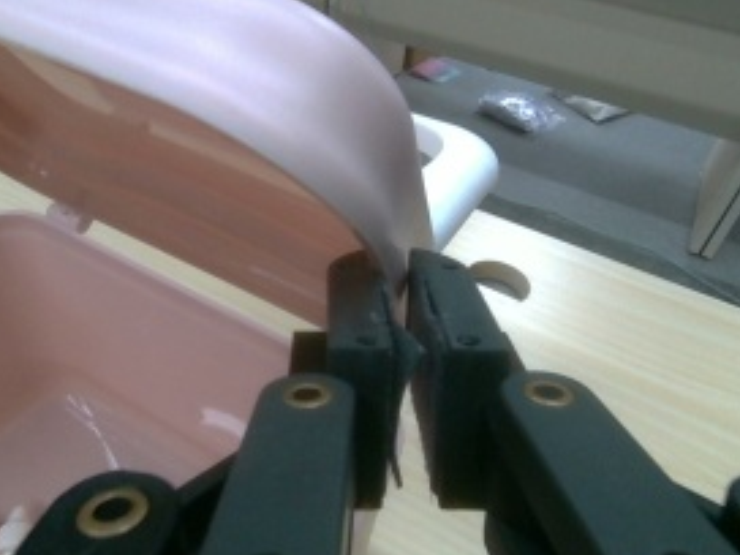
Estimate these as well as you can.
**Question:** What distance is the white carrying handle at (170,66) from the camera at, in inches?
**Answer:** About 3.2 inches.

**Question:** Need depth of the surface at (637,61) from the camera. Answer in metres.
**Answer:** About 1.387 metres.

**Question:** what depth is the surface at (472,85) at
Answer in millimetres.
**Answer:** About 2206 millimetres.

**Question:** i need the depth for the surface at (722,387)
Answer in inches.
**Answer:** About 16.0 inches.

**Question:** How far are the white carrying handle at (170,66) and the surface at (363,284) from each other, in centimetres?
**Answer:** About 4.4 centimetres.

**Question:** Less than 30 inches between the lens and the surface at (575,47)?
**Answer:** No.

